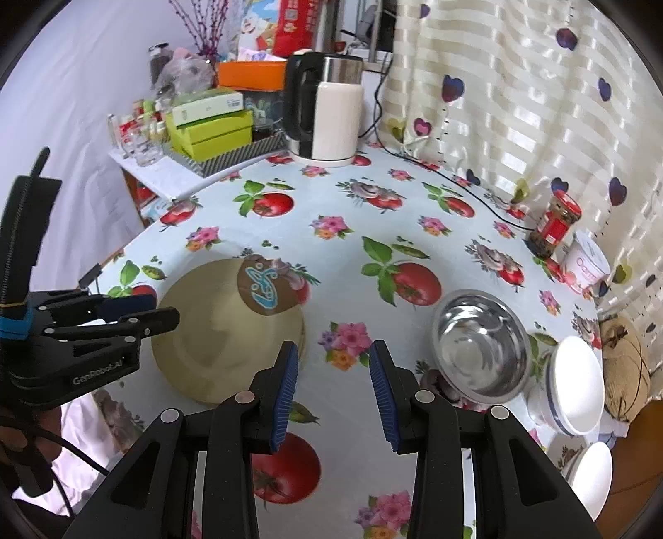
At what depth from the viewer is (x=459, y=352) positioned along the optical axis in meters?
0.24

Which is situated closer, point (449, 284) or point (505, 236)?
point (449, 284)

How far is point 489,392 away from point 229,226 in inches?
14.94

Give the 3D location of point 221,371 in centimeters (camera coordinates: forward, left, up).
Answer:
(20.0, 9.5, -7.8)

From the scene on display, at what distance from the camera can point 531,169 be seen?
15.27 inches

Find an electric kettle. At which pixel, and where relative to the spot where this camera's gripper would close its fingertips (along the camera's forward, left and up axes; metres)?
(327, 112), offset (0.259, 0.006, 0.343)

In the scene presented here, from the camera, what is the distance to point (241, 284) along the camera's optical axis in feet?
0.81

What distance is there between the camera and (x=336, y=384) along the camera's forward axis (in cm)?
21.8

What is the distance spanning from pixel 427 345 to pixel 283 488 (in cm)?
19.6

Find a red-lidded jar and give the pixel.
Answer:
[555, 224]

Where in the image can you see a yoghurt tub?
(586, 261)

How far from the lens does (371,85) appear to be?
0.47 m

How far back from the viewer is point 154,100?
0.54m

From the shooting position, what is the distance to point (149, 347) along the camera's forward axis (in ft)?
0.71

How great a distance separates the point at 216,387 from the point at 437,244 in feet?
1.11

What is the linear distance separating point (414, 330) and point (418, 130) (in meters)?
0.52

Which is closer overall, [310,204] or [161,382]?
[161,382]

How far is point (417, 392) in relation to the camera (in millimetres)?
79

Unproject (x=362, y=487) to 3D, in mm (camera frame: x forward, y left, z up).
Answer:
(159, -26, -169)

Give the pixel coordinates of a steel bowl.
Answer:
[481, 348]
